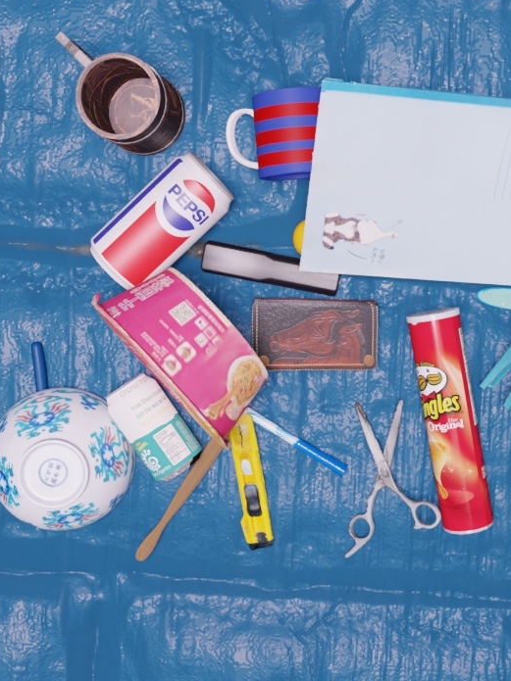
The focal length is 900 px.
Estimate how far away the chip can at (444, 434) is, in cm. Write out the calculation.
Opposite edges: (431, 310), (469, 533)
Physical size across the view ≈ 22.0 cm
Apparent size = sqrt((469 - 431)^2 + (533 - 310)^2) = 226 px
Distance from the camera = focal length * physical size / apparent size = 900 * 22.0 / 226 = 87.6 cm
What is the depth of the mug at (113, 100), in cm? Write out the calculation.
Opposite edges: (56, 38), (184, 106)
Physical size across the view ≈ 13.3 cm
Apparent size = sqrt((184 - 56)^2 + (106 - 38)^2) = 145 px
Distance from the camera = focal length * physical size / apparent size = 900 * 13.3 / 145 = 82.6 cm
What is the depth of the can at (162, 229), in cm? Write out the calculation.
Opposite edges: (107, 272), (213, 173)
Physical size across the view ≈ 13.9 cm
Apparent size = sqrt((213 - 107)^2 + (272 - 173)^2) = 145 px
Distance from the camera = focal length * physical size / apparent size = 900 * 13.9 / 145 = 86.3 cm
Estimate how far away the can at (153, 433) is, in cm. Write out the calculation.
Opposite edges: (124, 383), (184, 471)
Physical size across the view ≈ 10.5 cm
Apparent size = sqrt((184 - 124)^2 + (471 - 383)^2) = 107 px
Distance from the camera = focal length * physical size / apparent size = 900 * 10.5 / 107 = 88.3 cm
